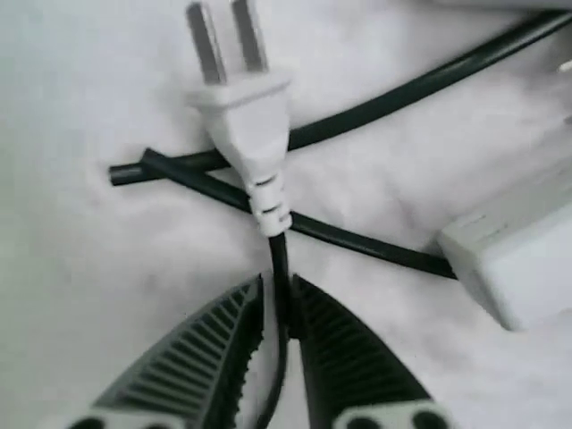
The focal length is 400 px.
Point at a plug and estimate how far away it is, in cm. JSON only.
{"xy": [241, 106], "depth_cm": 8.9}
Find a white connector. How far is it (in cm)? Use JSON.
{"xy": [507, 250], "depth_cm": 8.5}
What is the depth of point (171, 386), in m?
0.085
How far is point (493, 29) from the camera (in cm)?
9.6
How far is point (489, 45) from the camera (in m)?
0.095
